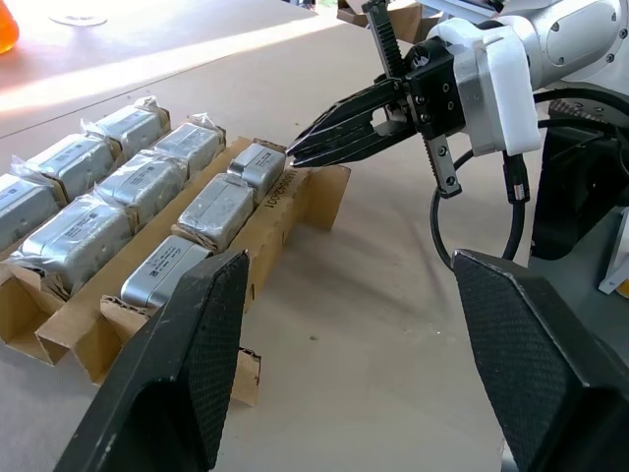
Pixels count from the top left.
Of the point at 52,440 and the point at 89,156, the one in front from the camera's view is the point at 52,440.
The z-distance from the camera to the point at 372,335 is 21.1 cm.
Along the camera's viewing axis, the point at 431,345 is 21.3 cm out.
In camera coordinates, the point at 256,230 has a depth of 21.2 cm.
